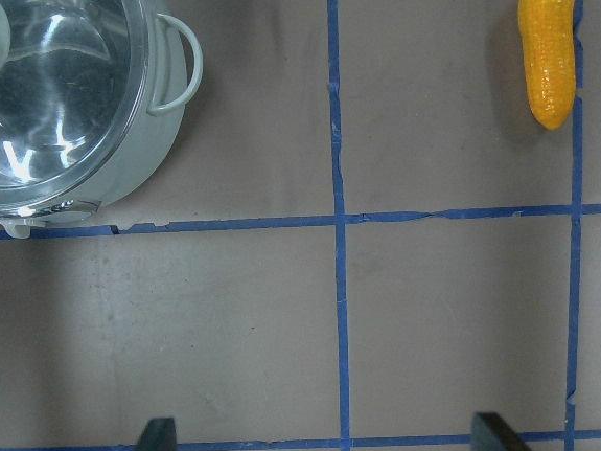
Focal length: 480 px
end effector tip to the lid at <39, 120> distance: 14.6in
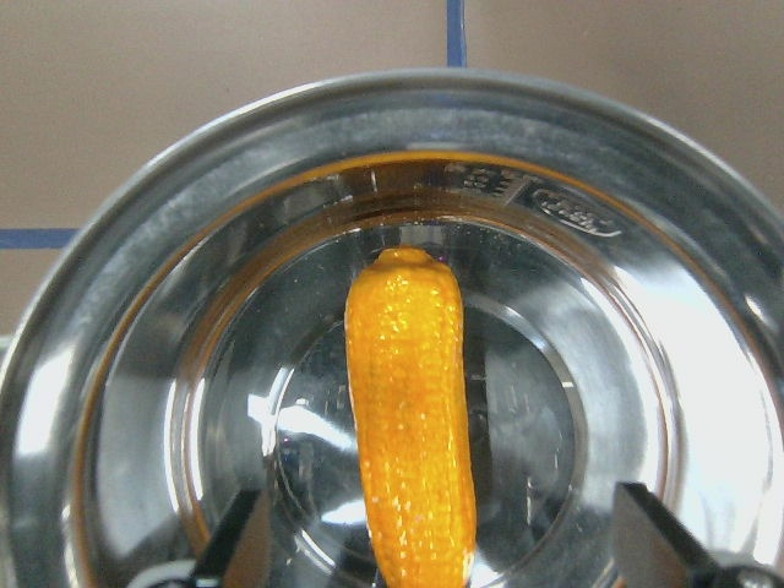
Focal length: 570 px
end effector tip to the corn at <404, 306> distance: 2.9in
